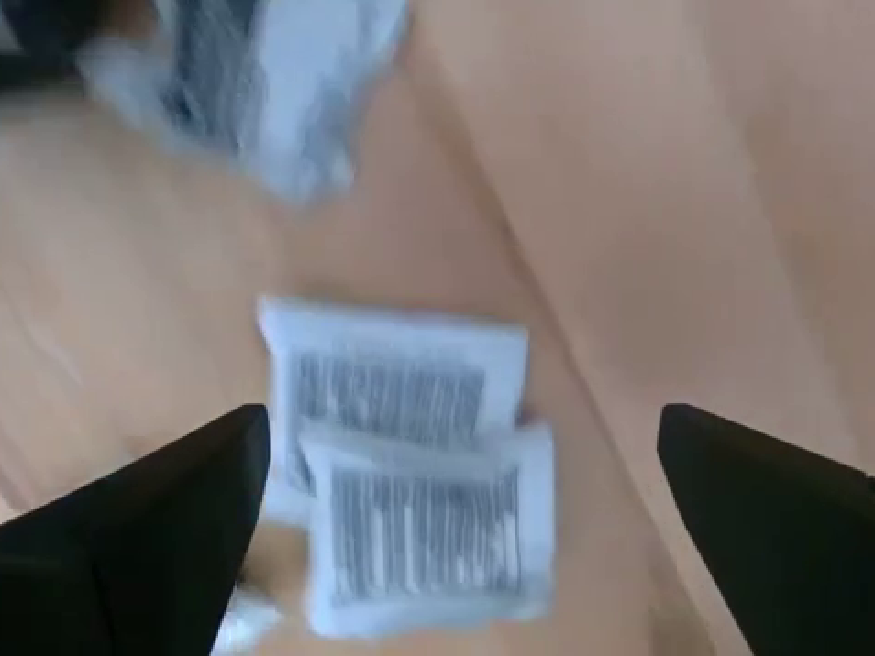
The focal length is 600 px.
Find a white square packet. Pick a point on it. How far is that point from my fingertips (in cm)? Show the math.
Where the fingertips would meet: at (472, 435), depth: about 11.0 cm
White square packet: at (431, 519), depth: about 13.3 cm
Ahead = object depth - fingertip depth = 13.3 - 11.0 = 2.3 cm
Right of the fingertips: about -0.7 cm
Down from the fingertips: about 2.3 cm
Straight-line distance = sqrt(ahead^2 + right^2 + down^2) = sqrt(2.3^2 + (-0.7)^2 + 2.3^2) = 3.3 cm
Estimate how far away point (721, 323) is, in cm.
12.4
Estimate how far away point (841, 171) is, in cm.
11.5
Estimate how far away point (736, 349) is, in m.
0.125
